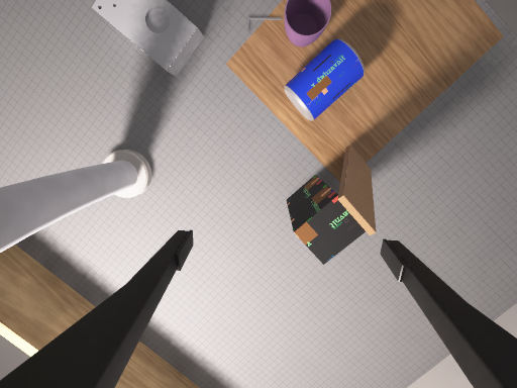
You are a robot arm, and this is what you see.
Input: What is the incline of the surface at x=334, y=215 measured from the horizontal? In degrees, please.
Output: 0°
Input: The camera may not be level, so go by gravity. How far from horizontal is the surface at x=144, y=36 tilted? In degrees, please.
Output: 0°
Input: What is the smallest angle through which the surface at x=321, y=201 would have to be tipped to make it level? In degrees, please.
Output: 89°
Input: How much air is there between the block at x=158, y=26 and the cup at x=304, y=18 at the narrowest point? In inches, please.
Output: 5 inches
